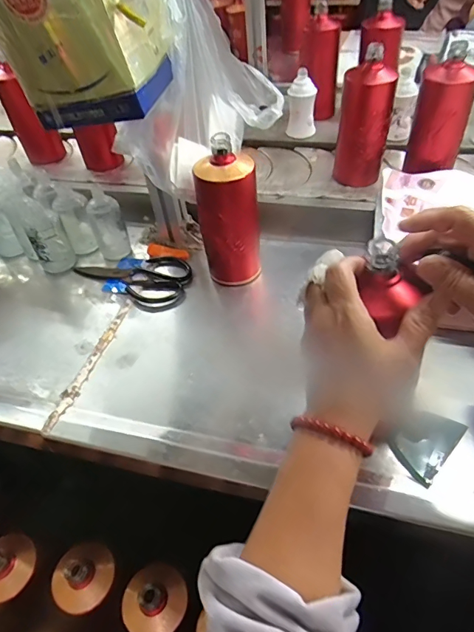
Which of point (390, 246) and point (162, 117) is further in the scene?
point (162, 117)

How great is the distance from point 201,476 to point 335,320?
0.781 ft

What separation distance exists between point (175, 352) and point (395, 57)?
2.493ft

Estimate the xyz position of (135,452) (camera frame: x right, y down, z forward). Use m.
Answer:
(-0.110, 0.149, 0.461)

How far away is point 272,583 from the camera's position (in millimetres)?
262

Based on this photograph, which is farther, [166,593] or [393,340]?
[166,593]

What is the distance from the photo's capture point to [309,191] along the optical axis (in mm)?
766

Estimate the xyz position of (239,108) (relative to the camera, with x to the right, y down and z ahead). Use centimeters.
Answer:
(0.4, -31.0, 63.1)

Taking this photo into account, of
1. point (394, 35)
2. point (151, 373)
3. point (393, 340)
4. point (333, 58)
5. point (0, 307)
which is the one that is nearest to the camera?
point (393, 340)

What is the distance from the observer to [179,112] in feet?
1.73

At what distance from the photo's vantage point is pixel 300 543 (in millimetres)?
284

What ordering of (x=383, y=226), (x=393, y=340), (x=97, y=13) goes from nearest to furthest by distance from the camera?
1. (x=393, y=340)
2. (x=97, y=13)
3. (x=383, y=226)

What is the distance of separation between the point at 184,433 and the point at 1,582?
325mm

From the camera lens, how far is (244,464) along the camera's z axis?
1.439ft

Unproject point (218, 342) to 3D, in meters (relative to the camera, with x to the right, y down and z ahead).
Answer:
(-0.026, 0.036, 0.574)

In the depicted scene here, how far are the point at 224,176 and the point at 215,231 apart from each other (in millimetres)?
77

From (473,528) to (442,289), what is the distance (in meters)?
0.23

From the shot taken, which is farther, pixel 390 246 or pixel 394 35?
pixel 394 35

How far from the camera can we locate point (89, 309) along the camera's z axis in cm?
64.2

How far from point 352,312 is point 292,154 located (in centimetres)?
65.0

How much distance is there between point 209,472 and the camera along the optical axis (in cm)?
43.7

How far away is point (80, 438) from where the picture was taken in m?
0.48

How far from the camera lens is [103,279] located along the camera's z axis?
0.68 meters
